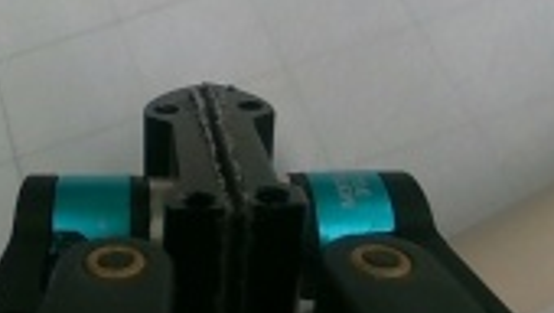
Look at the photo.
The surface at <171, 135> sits 3.5 in from the camera.
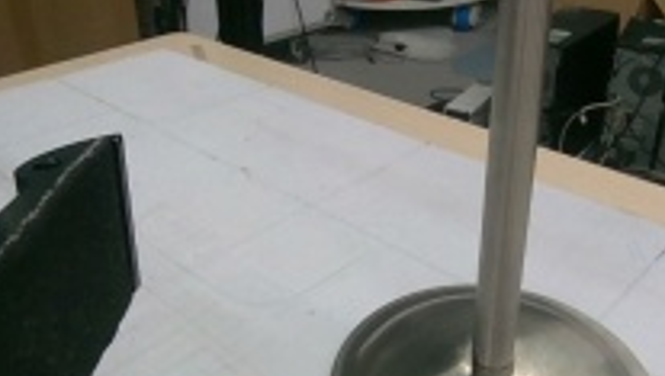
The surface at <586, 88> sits 72.9 in from the camera.
